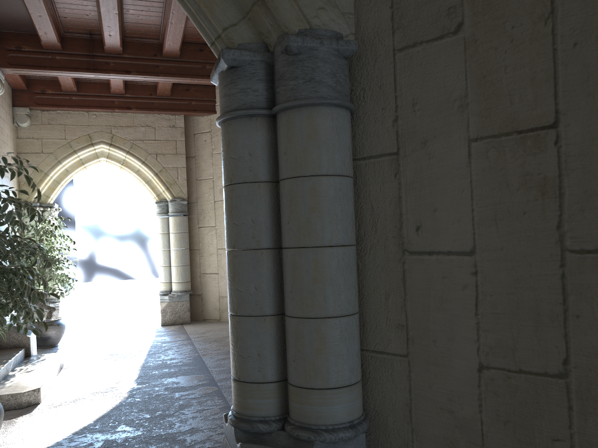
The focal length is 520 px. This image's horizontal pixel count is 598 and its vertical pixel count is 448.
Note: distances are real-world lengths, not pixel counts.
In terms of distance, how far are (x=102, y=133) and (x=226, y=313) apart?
2965mm

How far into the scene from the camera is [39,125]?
264 inches

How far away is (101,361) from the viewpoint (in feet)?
16.4

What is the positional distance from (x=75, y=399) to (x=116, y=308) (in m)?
6.01

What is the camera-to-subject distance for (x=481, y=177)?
153 cm

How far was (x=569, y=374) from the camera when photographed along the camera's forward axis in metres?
1.38

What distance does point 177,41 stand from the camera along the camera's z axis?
5.20 m

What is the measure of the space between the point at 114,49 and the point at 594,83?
511 centimetres

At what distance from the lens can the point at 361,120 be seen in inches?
71.9

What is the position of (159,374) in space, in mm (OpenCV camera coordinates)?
(-1196, 1080, 4423)

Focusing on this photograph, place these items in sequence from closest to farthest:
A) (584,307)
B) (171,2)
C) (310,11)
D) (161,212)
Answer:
1. (584,307)
2. (310,11)
3. (171,2)
4. (161,212)

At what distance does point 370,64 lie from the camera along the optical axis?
179 cm

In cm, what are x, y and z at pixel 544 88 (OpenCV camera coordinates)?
(66, -43, 140)

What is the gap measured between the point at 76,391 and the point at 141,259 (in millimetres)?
5066

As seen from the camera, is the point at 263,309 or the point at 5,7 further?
the point at 5,7

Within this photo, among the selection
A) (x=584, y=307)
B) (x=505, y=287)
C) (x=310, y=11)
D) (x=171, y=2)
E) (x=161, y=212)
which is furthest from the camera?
(x=161, y=212)

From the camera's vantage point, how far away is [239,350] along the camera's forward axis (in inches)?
71.7

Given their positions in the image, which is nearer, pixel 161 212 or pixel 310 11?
pixel 310 11

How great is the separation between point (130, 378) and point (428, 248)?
339 cm

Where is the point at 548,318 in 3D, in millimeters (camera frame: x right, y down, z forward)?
(682, 193, 1413)

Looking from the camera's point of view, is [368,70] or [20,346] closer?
[368,70]

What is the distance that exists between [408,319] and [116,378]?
3.34 m

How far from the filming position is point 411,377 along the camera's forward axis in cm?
172
